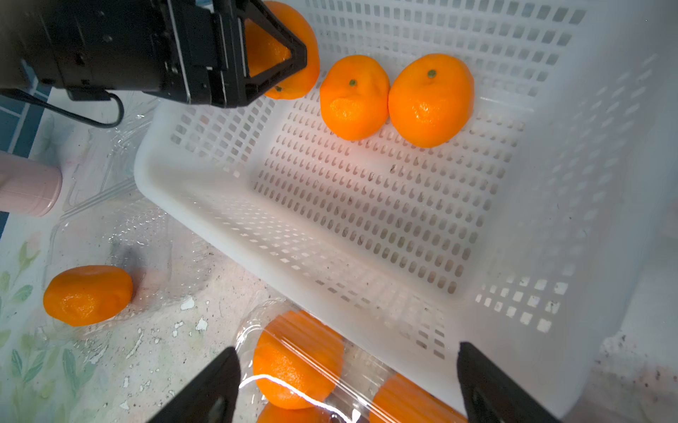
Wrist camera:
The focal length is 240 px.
**Which way to the white basket at (x=256, y=241) from the tool tip, left or right?**
left

**What's the forward offset of the white basket at (x=256, y=241) from the fingertips along the tool axis? Report lengths in m.**
0.100 meters

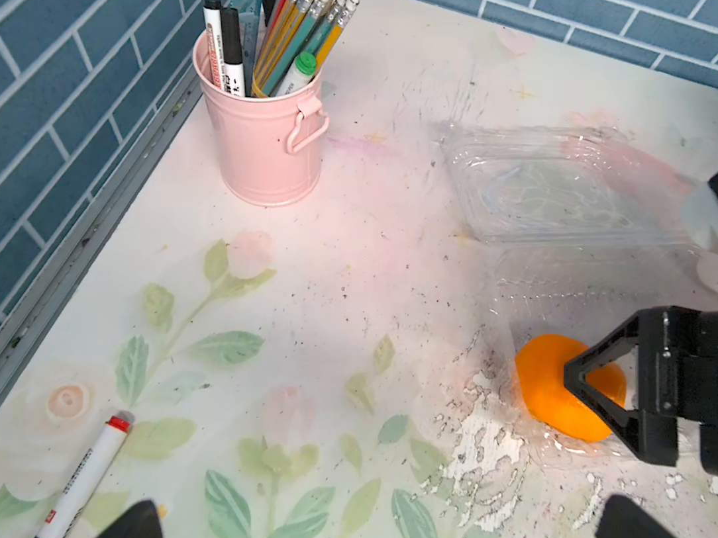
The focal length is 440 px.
**Which way to the red marker at (x=75, y=506) from the tool tip, left or right?**
left

**What's the forward offset of the red marker at (x=75, y=506) from the fingertips along the tool axis? Report lengths in m.**
0.116 meters

